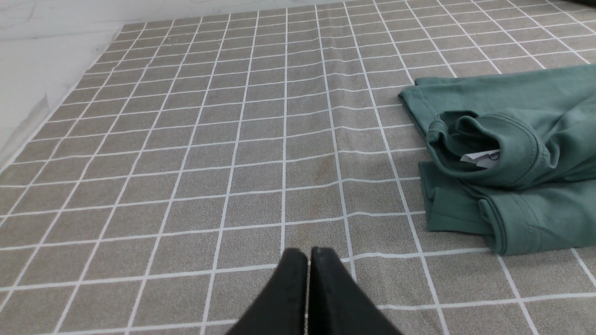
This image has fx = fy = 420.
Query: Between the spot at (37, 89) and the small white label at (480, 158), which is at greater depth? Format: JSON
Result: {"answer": "spot at (37, 89)"}
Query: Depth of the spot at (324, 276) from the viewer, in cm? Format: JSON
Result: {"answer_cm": 9.6}
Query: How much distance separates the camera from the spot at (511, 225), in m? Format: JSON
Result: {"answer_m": 0.257}
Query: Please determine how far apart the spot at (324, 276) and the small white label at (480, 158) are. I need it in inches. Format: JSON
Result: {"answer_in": 8.7}
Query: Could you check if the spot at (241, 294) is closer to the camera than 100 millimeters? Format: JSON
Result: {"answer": false}
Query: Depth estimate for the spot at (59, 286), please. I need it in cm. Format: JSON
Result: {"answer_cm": 29.6}
